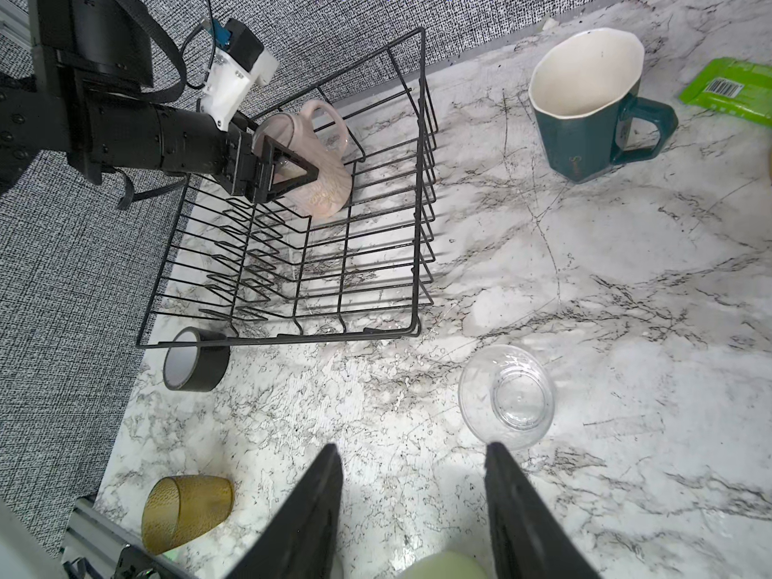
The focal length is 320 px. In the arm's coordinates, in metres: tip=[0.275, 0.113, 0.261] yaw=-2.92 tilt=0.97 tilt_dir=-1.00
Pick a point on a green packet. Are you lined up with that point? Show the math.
Green packet: at (752, 91)
Going straight down, the gripper lands at: (533, 446)
Offset right in the image ≈ 0.232 m
Offset up in the image ≈ 0.276 m
Image right, in the arm's axes = (cos(yaw), sin(yaw)) = (cos(-2.92), sin(-2.92)) = (-0.976, -0.220)
Image up, in the arm's axes = (-sin(yaw), cos(yaw)) = (0.220, -0.976)
Move = offset right × image right + offset up × image up = 0.232 × (-0.976, -0.220) + 0.276 × (0.220, -0.976) = (-0.166, -0.320) m
Goal = tip + move = (0.275, 0.113) + (-0.166, -0.320) = (0.109, -0.207) m
Length of the move = √((-0.166)² + (-0.320)²) = 0.360 m
Lined up (within 0.02 m)? 0.360 ≥ 0.02, so no
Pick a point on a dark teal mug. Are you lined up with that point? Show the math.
Dark teal mug: at (579, 99)
Going straight down, the gripper lands at: (533, 446)
Offset right in the image ≈ 0.092 m
Offset up in the image ≈ 0.284 m
Image right, in the arm's axes = (cos(yaw), sin(yaw)) = (cos(-2.92), sin(-2.92)) = (-0.976, -0.220)
Image up, in the arm's axes = (-sin(yaw), cos(yaw)) = (0.220, -0.976)
Move = offset right × image right + offset up × image up = 0.092 × (-0.976, -0.220) + 0.284 × (0.220, -0.976) = (-0.027, -0.297) m
Goal = tip + move = (0.275, 0.113) + (-0.027, -0.297) = (0.248, -0.184) m
Length of the move = √((-0.027)² + (-0.297)²) = 0.298 m
Lined up (within 0.02 m)? 0.298 ≥ 0.02, so no
